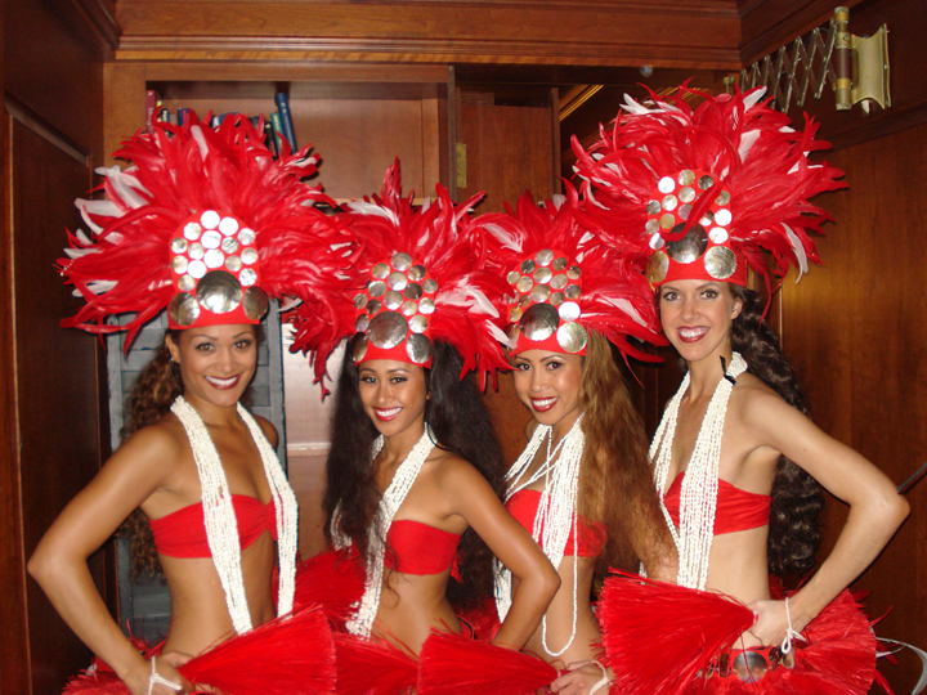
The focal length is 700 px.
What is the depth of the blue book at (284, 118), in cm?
285.2
